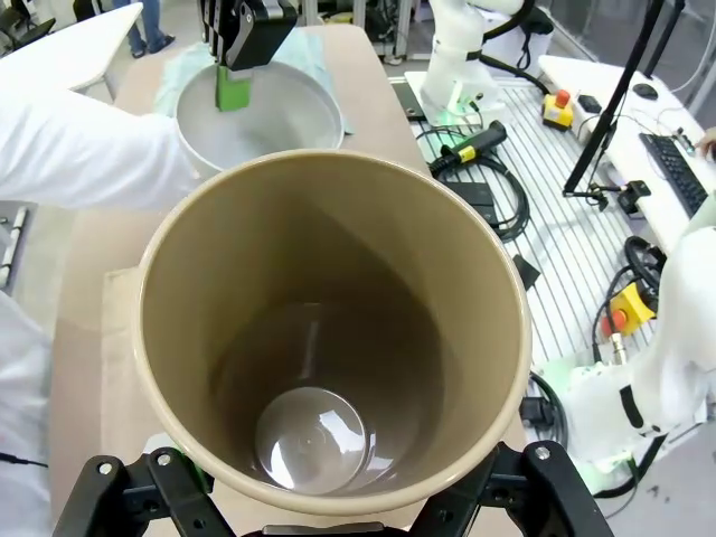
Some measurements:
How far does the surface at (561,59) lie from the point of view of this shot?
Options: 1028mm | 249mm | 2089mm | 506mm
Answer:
1028mm
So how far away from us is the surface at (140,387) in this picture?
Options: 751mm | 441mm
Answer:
441mm
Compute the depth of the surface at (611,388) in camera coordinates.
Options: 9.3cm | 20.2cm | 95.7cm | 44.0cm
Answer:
44.0cm
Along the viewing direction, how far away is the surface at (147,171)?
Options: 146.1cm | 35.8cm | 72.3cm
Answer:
35.8cm
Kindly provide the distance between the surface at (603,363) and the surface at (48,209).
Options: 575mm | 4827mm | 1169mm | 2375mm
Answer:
2375mm
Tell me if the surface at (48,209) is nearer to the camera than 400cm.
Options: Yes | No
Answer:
Yes
